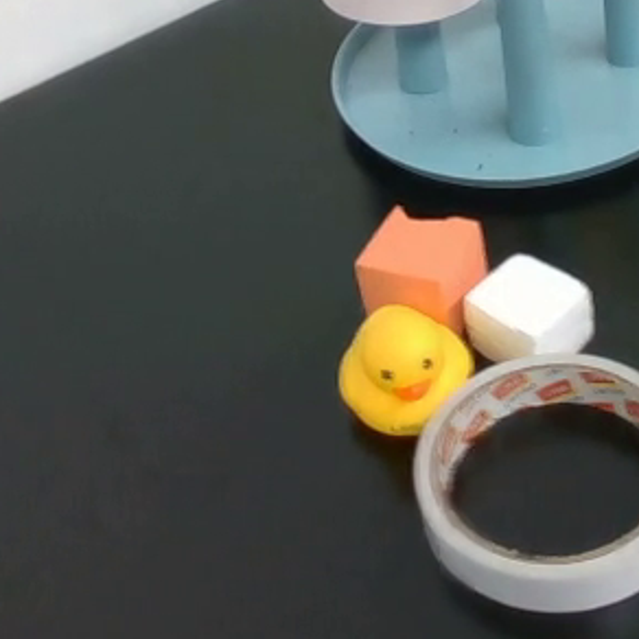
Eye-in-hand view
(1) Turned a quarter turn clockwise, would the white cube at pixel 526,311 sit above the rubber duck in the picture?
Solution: No.
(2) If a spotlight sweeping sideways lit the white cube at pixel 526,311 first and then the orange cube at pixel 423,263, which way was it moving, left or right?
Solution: Left.
